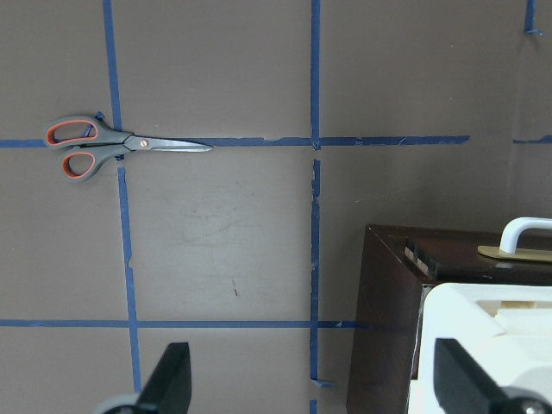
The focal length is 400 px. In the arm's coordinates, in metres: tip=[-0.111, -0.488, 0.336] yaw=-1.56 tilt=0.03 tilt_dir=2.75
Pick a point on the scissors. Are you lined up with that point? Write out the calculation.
Scissors: at (106, 142)
Where the gripper would land: (293, 216)
Error right in the picture ≈ -0.222 m
Error up in the picture ≈ 0.095 m
Picture right, in the arm's axes = (cos(yaw), sin(yaw)) = (cos(-1.56), sin(-1.56)) = (0.011, -1.000)
Picture up, in the arm's axes = (-sin(yaw), cos(yaw)) = (1.000, 0.011)
Move = error right × picture right + error up × picture up = -0.222 × (0.011, -1.000) + 0.095 × (1.000, 0.011) = (0.093, 0.223) m
Target = tip + move = (-0.111, -0.488) + (0.093, 0.223) = (-0.018, -0.265) m
Distance to move = √(0.093² + 0.223²) = 0.242 m
Lined up (within 0.02 m)? 0.242 ≥ 0.02, so no
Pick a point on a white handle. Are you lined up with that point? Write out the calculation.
White handle: at (518, 224)
Where the gripper would land: (293, 216)
Error right in the picture ≈ 0.204 m
Error up in the picture ≈ 0.010 m (as if seen from straight overhead; perspective puts the point's pixel below the landing spot)
Picture right, in the arm's axes = (cos(yaw), sin(yaw)) = (cos(-1.56), sin(-1.56)) = (0.011, -1.000)
Picture up, in the arm's axes = (-sin(yaw), cos(yaw)) = (1.000, 0.011)
Move = error right × picture right + error up × picture up = 0.204 × (0.011, -1.000) + 0.010 × (1.000, 0.011) = (0.012, -0.204) m
Target = tip + move = (-0.111, -0.488) + (0.012, -0.204) = (-0.099, -0.692) m
Distance to move = √(0.012² + (-0.204)²) = 0.204 m
Lined up (within 0.02 m)? 0.204 ≥ 0.02, so no
